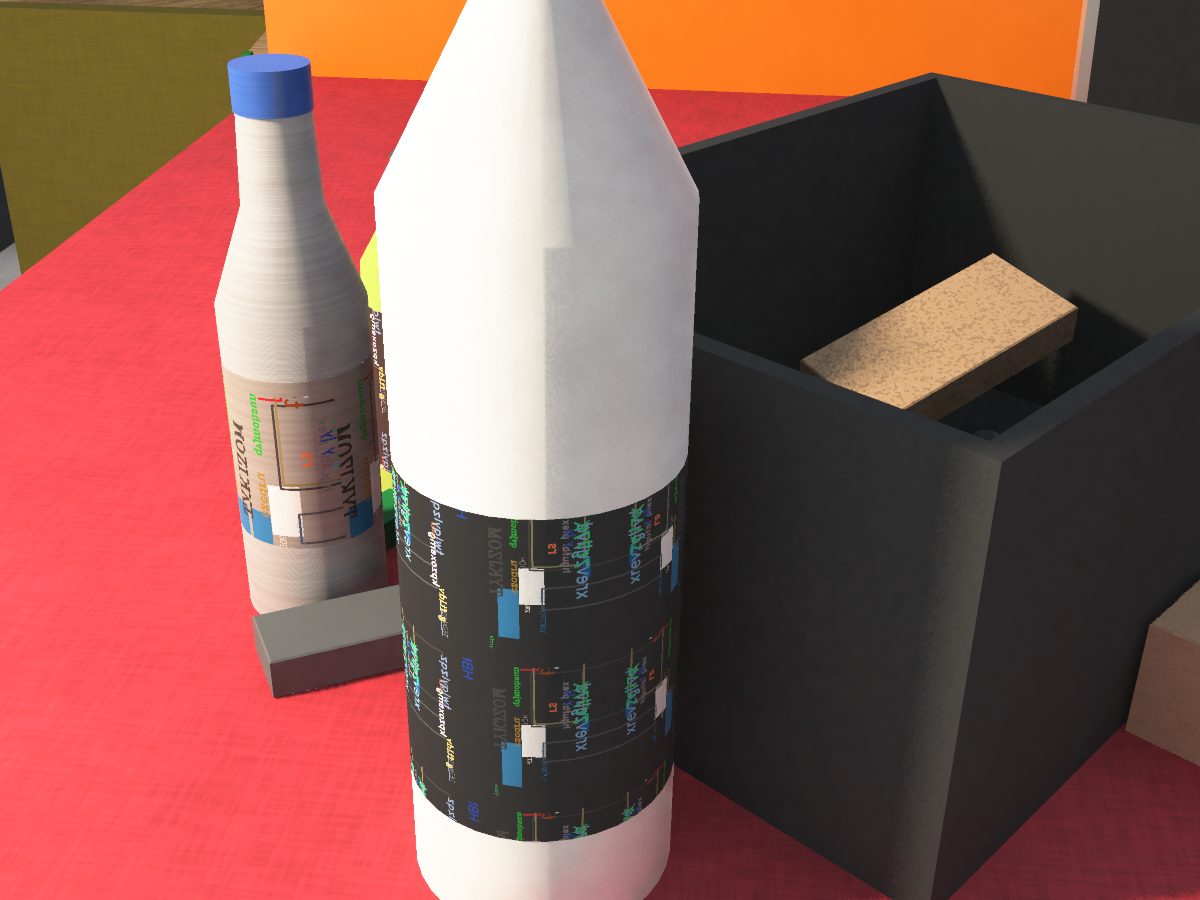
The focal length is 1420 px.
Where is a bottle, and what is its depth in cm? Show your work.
Location: (296, 358)
Edge pixels: (262, 54), (326, 599)
Span in the image = sqrt((326 - 262)^2 + (599 - 54)^2) = 549 px
Real span ≈ 22.1 cm
Depth = focal length * real span / span in the image = 1420 * 22.1 / 549 = 57.2 cm
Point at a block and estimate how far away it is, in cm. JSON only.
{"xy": [330, 641], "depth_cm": 56.6}
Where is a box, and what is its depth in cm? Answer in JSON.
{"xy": [950, 340], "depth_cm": 68.3}
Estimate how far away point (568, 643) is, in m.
0.404
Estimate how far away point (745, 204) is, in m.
0.687
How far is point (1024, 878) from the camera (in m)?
0.481
